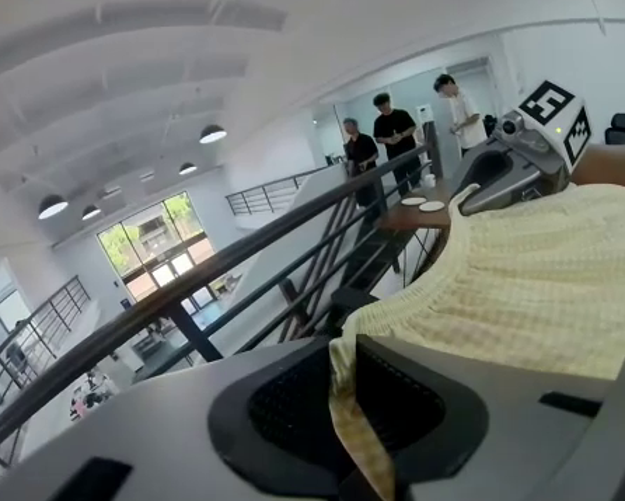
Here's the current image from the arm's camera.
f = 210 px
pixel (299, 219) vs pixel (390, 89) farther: Pixel (390, 89).
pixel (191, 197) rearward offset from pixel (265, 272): 485.9 centimetres.
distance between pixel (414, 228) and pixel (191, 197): 858.4 centimetres.
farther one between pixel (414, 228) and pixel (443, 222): Pixel (414, 228).
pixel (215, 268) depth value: 79.9 centimetres.
